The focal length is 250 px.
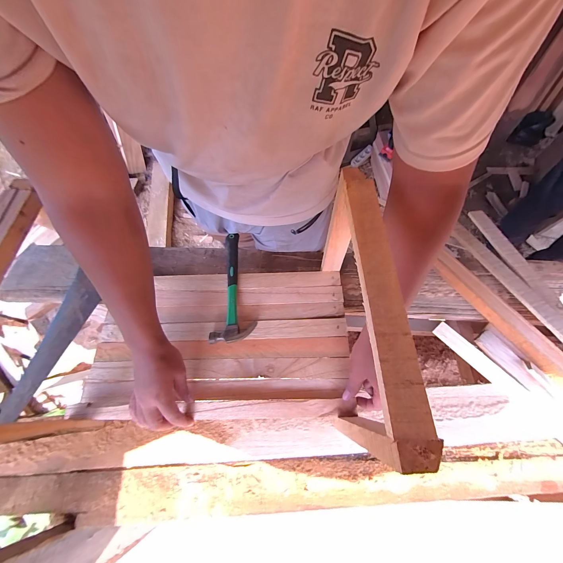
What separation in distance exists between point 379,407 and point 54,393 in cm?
125.8

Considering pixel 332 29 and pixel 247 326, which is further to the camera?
pixel 247 326

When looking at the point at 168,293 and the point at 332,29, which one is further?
the point at 168,293

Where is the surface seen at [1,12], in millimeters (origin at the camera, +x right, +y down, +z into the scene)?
(-193, -186, 172)

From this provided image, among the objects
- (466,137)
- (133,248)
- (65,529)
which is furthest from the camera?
(65,529)

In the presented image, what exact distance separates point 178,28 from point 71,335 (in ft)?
2.078

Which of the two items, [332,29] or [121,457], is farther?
[121,457]

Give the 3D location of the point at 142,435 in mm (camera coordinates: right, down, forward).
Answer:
(-263, 293, 472)

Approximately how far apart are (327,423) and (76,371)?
1121 millimetres

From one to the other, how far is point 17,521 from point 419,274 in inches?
54.27

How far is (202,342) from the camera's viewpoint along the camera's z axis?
516 mm

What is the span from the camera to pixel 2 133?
24.6cm

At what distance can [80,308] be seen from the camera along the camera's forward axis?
1.903 ft

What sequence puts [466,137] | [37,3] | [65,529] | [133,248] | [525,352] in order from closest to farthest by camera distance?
[37,3] < [466,137] < [133,248] < [65,529] < [525,352]

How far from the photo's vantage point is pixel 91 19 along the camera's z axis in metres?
0.179

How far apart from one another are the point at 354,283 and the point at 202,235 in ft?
3.485

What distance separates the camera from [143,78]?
22.4 centimetres

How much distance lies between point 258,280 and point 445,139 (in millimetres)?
414

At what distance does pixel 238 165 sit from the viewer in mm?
326

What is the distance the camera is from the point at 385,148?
1372 mm

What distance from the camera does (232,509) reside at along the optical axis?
41.9 centimetres

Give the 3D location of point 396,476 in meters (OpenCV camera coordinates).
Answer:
(0.200, 0.340, 0.434)

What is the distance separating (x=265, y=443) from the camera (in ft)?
1.509
